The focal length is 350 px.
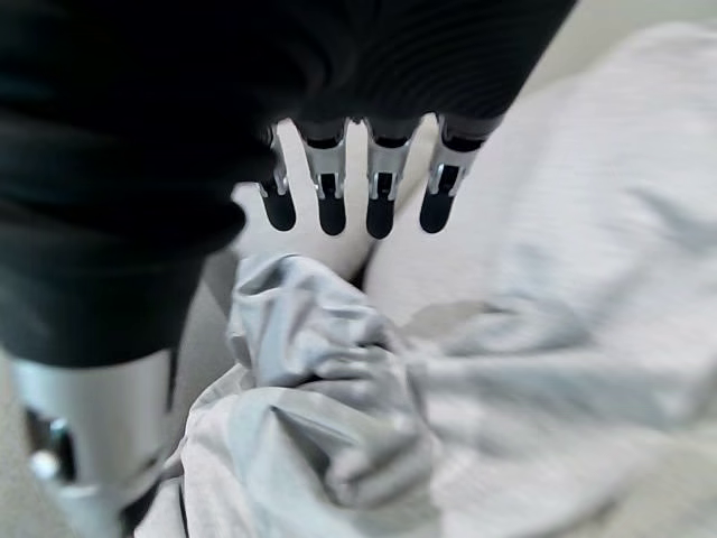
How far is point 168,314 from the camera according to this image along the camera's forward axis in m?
0.061

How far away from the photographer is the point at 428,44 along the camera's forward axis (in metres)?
0.061

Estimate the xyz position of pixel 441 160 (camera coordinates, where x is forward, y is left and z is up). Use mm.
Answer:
(136, -38, 48)

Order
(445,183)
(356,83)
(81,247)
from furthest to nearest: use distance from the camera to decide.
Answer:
(445,183) → (356,83) → (81,247)

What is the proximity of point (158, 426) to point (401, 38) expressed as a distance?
0.280ft

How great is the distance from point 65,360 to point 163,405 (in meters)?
0.021

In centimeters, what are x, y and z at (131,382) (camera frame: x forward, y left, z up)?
(6.2, 3.7, -1.7)

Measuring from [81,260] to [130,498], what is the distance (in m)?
0.053

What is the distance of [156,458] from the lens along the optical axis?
0.242ft

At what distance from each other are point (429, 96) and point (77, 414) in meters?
0.088

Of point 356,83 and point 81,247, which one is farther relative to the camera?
point 356,83

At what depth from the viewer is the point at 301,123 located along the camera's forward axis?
0.127m

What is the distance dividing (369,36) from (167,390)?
0.244 feet

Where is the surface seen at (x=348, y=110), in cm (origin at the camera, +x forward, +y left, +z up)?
(7.5, -0.2, 3.7)

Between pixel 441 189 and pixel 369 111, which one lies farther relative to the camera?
pixel 441 189

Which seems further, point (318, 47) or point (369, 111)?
point (369, 111)

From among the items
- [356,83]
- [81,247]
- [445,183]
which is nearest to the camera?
[81,247]

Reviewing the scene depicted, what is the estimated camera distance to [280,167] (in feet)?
0.498

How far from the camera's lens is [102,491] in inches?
2.64

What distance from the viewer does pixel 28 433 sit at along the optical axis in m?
0.063

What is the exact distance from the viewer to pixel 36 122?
0.042 m

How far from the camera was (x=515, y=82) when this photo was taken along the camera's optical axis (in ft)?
0.241
